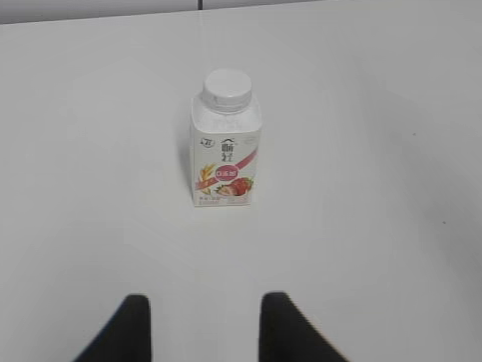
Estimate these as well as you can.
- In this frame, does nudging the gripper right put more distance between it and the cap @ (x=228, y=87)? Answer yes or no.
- no
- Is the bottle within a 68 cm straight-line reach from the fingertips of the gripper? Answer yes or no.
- yes
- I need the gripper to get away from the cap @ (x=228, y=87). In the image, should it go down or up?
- down
